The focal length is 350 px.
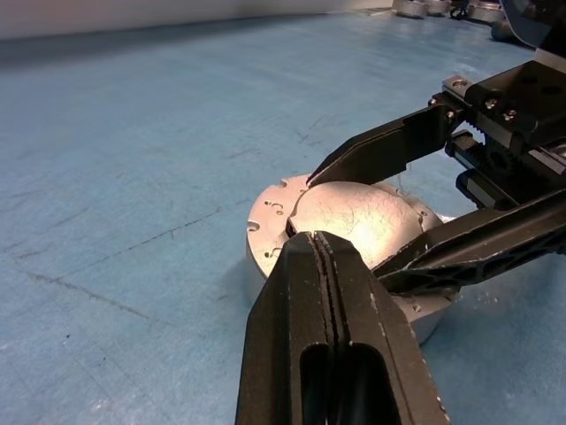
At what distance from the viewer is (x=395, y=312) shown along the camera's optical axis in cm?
6.8

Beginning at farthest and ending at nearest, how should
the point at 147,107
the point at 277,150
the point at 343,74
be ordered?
the point at 343,74
the point at 147,107
the point at 277,150

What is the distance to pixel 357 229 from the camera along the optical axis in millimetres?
144

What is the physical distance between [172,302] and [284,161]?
0.149 metres

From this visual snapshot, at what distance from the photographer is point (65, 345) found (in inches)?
5.71

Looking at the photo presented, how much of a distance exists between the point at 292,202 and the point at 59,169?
0.601 ft

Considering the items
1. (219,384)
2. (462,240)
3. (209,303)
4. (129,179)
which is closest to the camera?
(462,240)

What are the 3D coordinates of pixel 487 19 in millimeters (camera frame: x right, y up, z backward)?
(456, 440, -768)

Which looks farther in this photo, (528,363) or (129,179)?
(129,179)

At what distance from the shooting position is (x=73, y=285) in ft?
0.553

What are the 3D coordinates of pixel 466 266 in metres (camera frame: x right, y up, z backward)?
(0.061, -0.016, -0.115)

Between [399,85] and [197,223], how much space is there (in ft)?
1.131

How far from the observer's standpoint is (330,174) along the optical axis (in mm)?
168

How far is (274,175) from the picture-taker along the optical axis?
0.852ft

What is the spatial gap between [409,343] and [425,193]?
8.30 inches

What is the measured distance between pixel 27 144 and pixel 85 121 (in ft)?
0.175

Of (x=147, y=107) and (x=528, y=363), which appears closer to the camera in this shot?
(x=528, y=363)

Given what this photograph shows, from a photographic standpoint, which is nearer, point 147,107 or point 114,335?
point 114,335

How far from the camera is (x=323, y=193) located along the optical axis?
0.527 feet

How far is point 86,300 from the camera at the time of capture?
163mm

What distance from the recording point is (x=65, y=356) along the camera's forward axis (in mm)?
142

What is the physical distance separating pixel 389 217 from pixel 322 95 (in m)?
0.284

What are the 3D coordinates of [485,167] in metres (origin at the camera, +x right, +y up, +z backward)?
(0.091, 0.022, -0.156)
